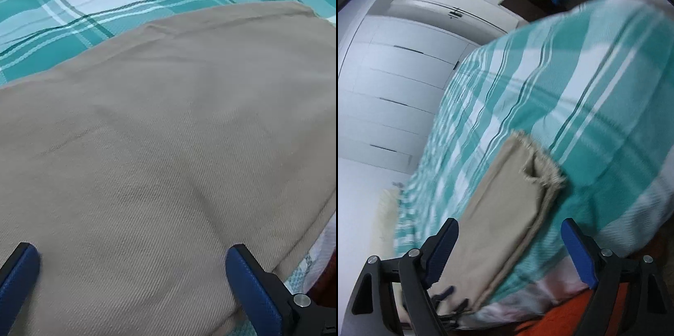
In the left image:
Question: please estimate depth for the spot at column 30, row 213
Use inches. No need to be exact. Number only.
Answer: 4

Question: What's the camera depth reading for the spot at column 127, row 188 (inches)? No need to be exact. Number only.
Answer: 5

Question: Compute the depth of the spot at column 16, row 137 in camera coordinates. Use inches. No need to be exact. Number only.
Answer: 5

